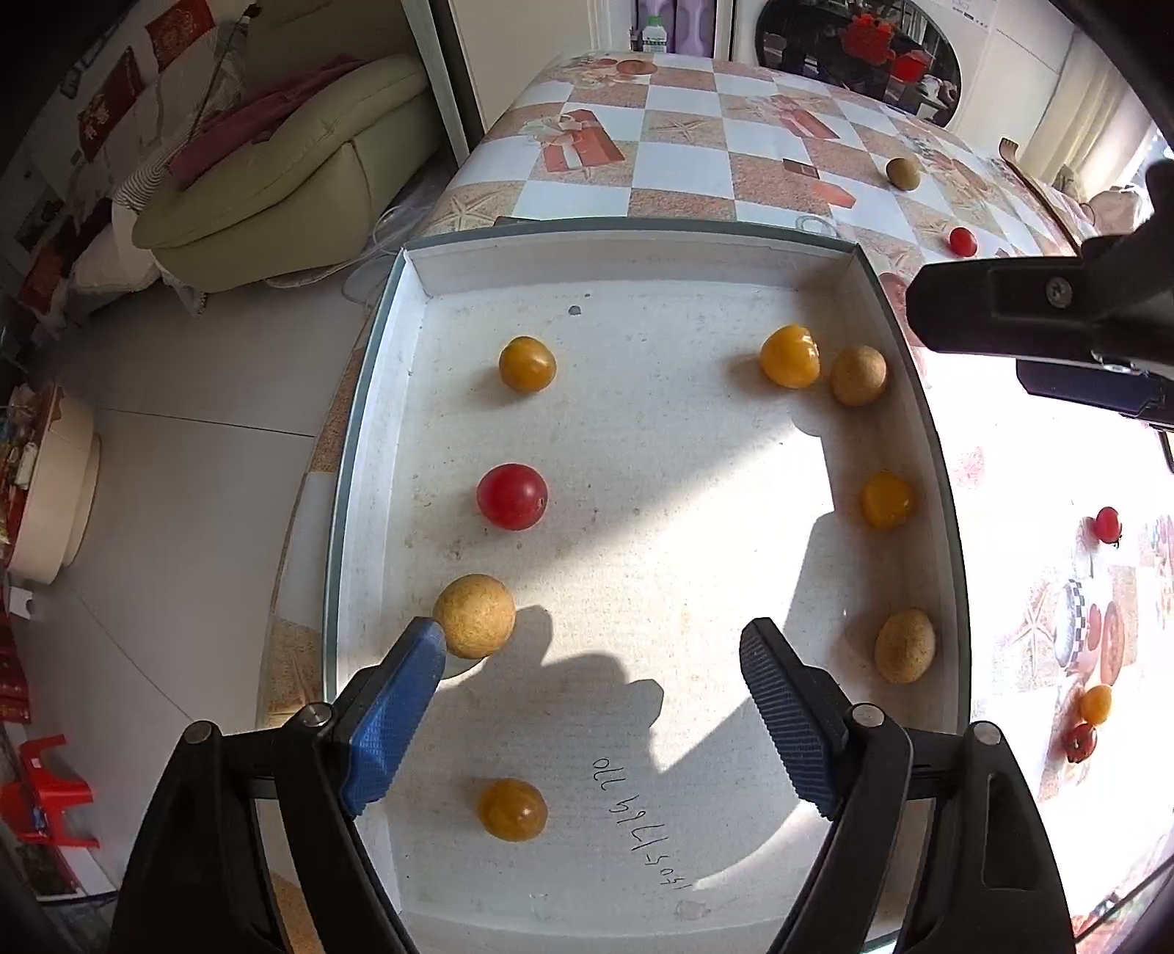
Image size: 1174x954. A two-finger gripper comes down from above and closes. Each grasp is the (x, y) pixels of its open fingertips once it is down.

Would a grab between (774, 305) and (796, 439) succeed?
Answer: Yes

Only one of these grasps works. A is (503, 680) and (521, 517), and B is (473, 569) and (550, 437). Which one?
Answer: B

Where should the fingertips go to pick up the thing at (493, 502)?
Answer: [[467, 542], [569, 467]]

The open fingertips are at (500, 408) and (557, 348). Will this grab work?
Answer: Yes

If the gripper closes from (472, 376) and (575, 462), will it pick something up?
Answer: No

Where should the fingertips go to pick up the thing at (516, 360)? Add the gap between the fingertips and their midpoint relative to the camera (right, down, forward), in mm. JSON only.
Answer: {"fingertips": [[483, 379], [584, 376]], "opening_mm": 41, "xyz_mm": [-23, -49, 174]}

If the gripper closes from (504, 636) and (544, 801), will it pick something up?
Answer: No

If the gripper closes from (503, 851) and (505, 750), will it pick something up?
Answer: Yes

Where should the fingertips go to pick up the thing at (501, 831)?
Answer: [[460, 770], [575, 835]]

